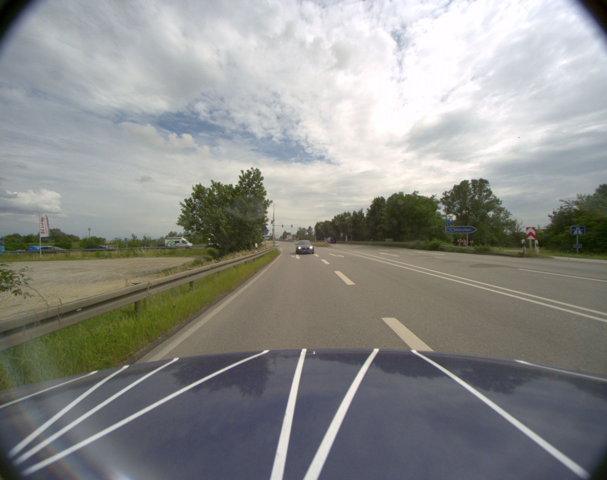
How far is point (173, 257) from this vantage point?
122 feet

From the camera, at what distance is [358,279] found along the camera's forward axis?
8437mm

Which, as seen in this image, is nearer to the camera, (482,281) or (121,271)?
(482,281)

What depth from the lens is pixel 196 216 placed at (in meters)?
19.0

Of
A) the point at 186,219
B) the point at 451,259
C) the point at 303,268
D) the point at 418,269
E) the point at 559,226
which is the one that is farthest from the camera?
the point at 559,226

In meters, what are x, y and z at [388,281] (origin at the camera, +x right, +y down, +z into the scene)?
(3.11, 1.44, 7.94)

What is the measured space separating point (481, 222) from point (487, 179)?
1124 cm

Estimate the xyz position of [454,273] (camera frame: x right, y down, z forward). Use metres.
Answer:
(6.40, 1.34, 9.08)

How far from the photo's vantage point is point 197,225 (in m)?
21.5

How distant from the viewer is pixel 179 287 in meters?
5.11

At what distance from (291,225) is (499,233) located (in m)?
61.8

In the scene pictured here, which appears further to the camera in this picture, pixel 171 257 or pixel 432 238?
pixel 171 257

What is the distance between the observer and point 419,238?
2888cm

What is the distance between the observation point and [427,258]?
15201mm

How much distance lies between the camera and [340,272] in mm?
10185

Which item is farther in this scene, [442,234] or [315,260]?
[442,234]

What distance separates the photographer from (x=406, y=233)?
34.7 m

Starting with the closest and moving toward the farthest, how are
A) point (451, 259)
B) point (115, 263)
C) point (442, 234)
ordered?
point (451, 259), point (442, 234), point (115, 263)

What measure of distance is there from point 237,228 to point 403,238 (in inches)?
1050

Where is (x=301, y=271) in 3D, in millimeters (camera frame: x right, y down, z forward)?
(-190, 1512, 11188)

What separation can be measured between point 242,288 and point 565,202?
49.6 m

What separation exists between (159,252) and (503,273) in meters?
48.7

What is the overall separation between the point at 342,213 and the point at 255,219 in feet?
158
